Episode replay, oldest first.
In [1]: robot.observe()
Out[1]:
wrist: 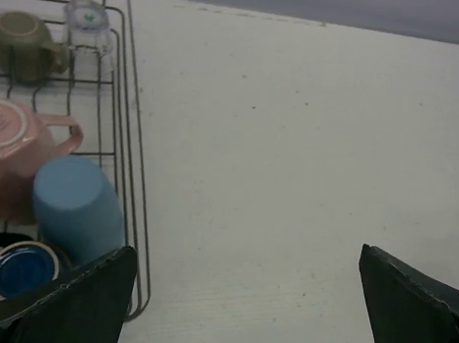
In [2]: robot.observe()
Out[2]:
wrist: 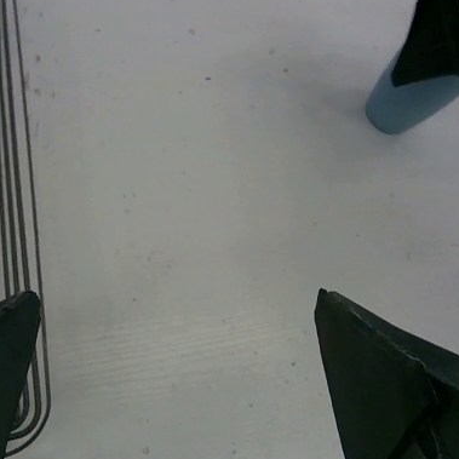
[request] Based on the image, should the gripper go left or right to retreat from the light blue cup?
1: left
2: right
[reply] 1: left
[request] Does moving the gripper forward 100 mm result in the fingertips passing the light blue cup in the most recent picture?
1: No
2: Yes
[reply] 1: No
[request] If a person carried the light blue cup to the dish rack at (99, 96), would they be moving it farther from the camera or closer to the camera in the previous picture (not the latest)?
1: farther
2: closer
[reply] 1: farther
